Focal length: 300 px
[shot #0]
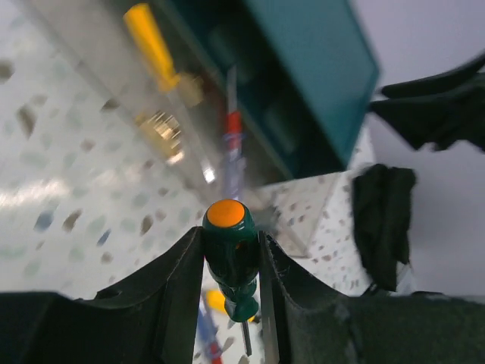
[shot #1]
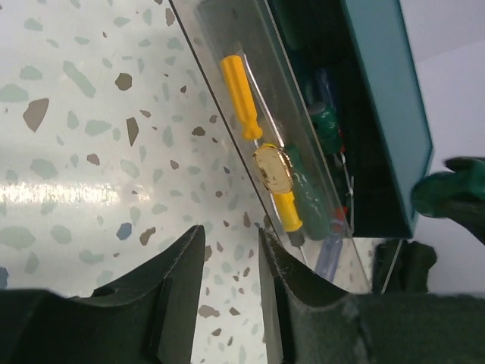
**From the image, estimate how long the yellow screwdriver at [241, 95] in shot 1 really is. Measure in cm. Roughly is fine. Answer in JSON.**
{"value_cm": 7}

